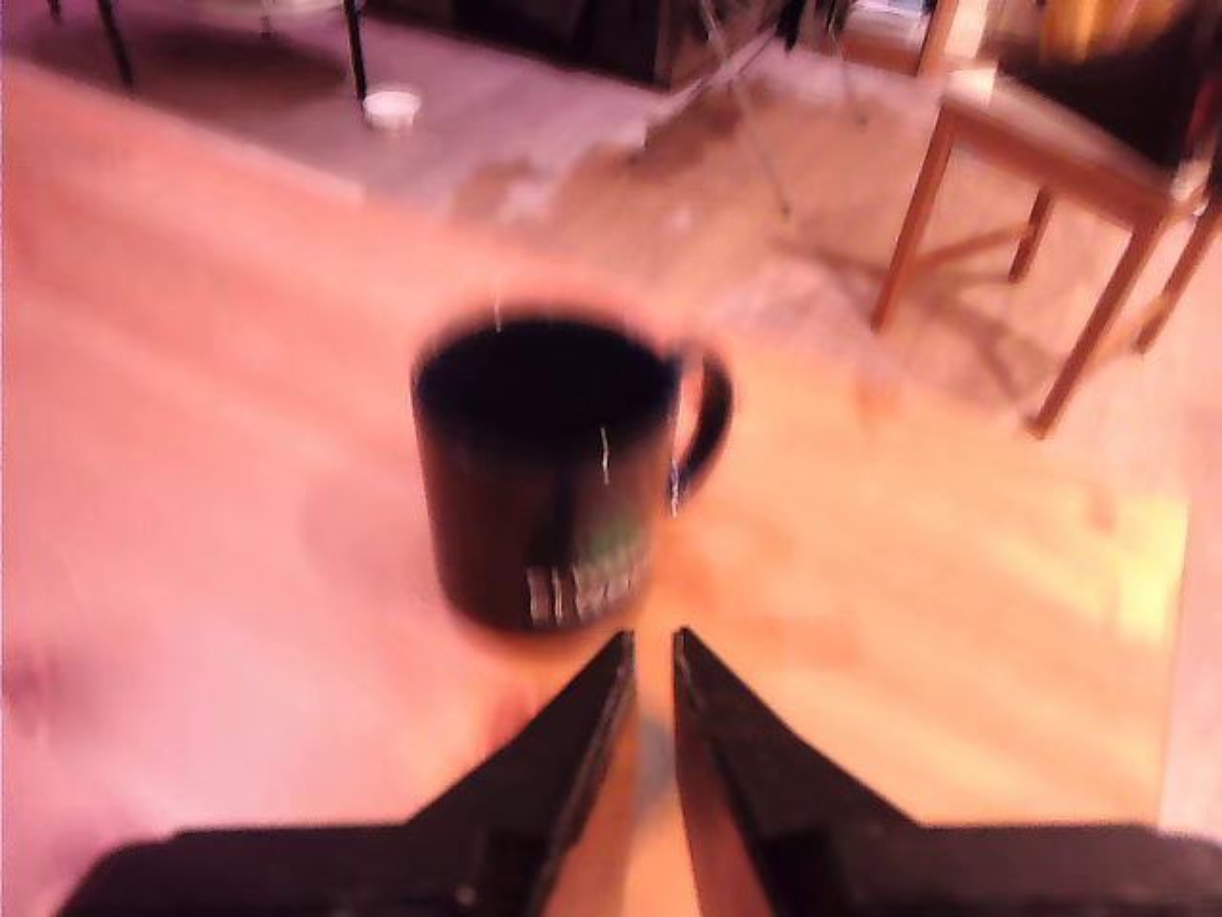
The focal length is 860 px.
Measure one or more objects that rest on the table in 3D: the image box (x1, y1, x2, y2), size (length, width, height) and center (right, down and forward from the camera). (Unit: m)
- black mug: [412, 311, 731, 630], [0.104, 0.079, 0.096], [-0.008, 0.009, 0.292] m

